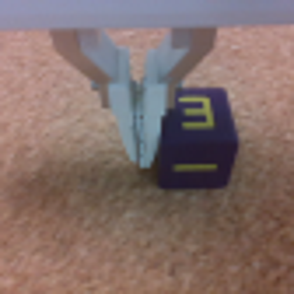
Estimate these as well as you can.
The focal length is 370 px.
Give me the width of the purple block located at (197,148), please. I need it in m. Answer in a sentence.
The purple block located at (197,148) measures 0.034 metres across.
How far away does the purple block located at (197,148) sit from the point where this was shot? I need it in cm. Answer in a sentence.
Measured from the camera, the purple block located at (197,148) is 17.3 centimetres away.
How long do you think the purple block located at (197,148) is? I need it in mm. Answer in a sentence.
Tip to tip, the purple block located at (197,148) measures about 50 millimetres.
